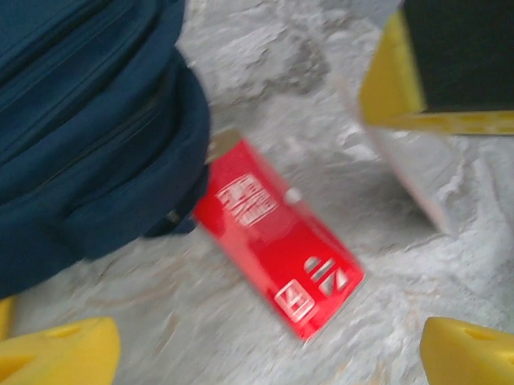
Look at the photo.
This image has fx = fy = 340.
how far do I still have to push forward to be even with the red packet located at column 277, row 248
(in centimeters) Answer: 13.9
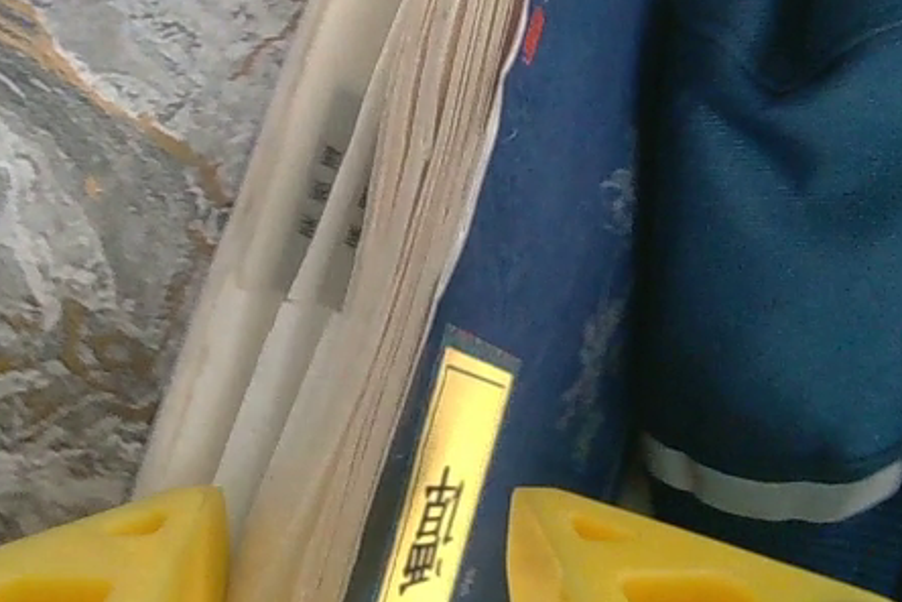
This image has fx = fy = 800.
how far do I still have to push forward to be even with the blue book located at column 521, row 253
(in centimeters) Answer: 3.9
